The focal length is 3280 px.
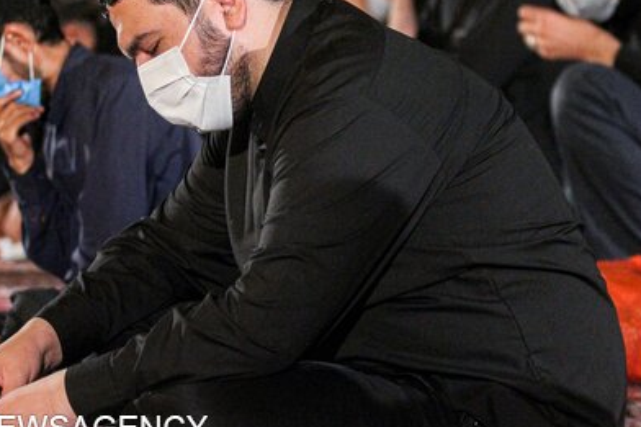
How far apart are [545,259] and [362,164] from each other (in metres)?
0.32

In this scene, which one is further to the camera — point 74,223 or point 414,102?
point 74,223

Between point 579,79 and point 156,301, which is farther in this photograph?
point 579,79

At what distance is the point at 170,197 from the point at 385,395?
0.80 m

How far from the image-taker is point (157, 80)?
404cm

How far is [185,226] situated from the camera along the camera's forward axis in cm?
440

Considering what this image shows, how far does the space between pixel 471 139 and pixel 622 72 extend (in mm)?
3461

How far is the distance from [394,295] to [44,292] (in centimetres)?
217

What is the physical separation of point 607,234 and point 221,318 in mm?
3677

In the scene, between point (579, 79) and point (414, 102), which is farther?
point (579, 79)

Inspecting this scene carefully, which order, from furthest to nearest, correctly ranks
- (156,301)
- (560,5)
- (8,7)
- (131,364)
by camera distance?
1. (560,5)
2. (8,7)
3. (156,301)
4. (131,364)

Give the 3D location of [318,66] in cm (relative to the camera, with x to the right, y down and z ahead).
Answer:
(0, -17, 376)

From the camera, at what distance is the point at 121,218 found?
607 centimetres

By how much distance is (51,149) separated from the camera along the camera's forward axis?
6.43m

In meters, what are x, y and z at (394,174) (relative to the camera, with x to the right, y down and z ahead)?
(0.08, -0.04, 3.66)

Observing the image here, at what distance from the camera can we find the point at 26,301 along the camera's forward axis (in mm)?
5909

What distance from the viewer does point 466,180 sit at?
3817mm

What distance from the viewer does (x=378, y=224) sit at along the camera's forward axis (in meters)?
3.65

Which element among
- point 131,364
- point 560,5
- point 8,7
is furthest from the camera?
point 560,5

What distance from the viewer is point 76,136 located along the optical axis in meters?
6.27

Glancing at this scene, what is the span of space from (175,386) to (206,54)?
46cm

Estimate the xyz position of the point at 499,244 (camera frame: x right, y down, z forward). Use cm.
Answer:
(21, 4, 382)

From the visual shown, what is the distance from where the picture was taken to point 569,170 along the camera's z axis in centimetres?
744
